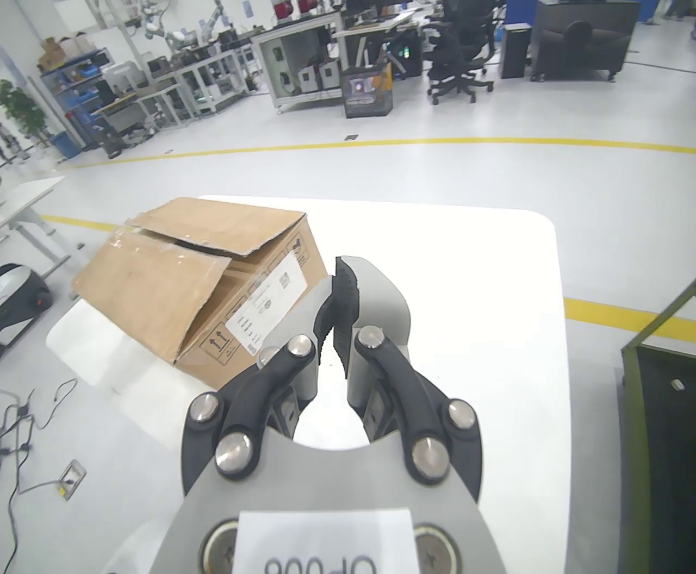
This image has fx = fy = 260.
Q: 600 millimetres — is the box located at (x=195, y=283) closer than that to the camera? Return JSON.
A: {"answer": true}
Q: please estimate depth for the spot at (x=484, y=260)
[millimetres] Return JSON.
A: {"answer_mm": 432}
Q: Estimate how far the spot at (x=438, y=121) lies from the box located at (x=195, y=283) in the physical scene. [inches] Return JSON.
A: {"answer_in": 105.6}
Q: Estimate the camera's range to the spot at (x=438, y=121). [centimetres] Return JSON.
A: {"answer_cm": 229.6}
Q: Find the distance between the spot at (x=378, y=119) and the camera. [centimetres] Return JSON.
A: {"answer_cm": 260.6}
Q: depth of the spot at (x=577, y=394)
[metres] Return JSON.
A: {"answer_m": 0.749}
